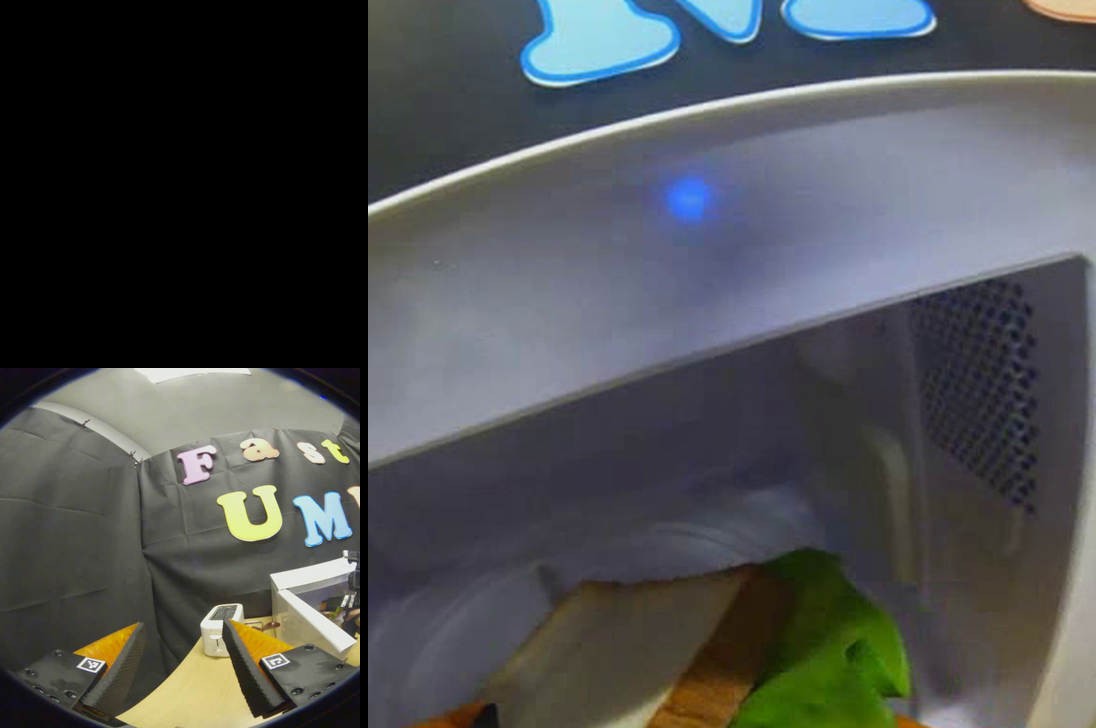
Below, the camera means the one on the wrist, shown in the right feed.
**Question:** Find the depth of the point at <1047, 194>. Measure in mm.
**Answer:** 80 mm, roughly.

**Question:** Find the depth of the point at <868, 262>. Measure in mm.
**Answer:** 75 mm, roughly.

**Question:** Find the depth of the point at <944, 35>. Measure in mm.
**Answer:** 448 mm, roughly.

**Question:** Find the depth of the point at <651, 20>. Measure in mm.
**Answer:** 380 mm, roughly.

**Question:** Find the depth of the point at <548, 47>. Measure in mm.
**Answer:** 363 mm, roughly.

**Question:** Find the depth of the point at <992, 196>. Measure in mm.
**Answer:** 77 mm, roughly.

